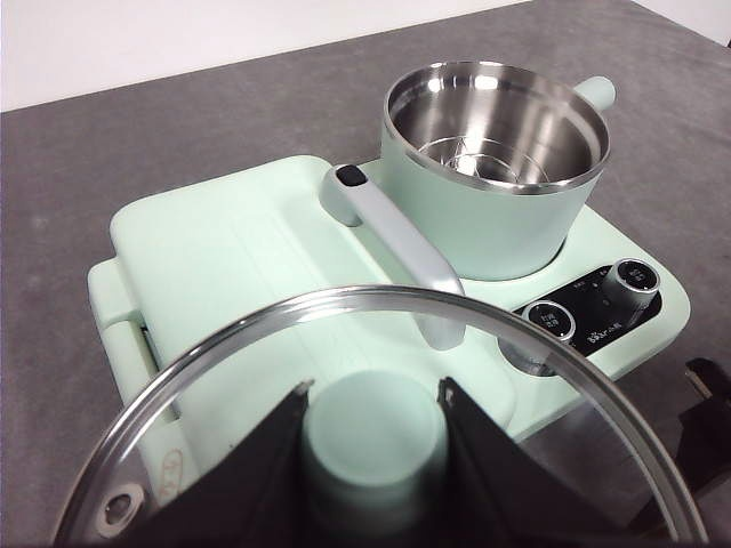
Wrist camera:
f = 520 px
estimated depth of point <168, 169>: 51.8 cm
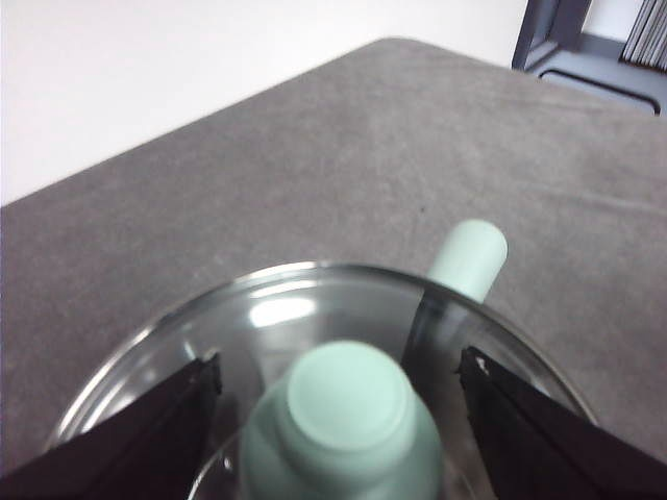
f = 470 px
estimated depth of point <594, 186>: 48.2 cm
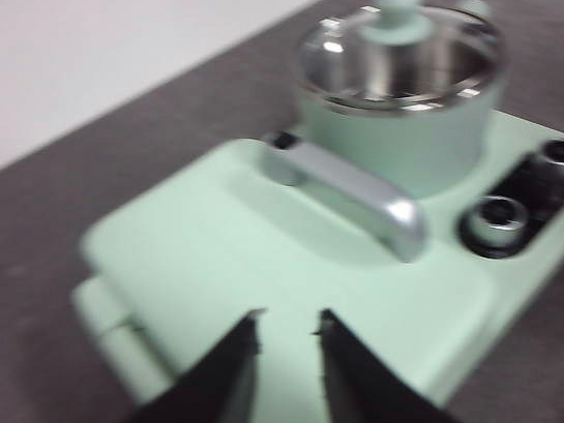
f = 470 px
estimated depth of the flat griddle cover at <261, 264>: 30.8 cm
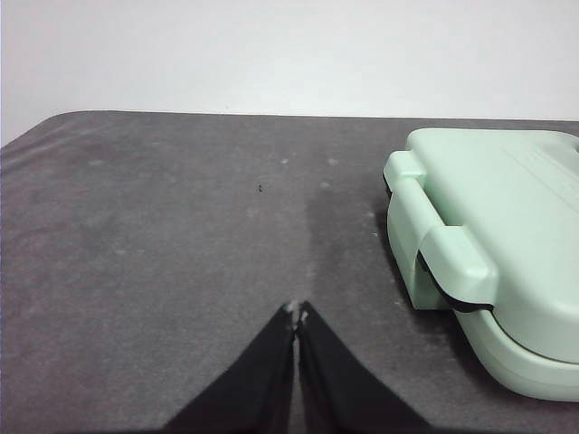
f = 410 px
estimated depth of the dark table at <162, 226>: 39.2 cm
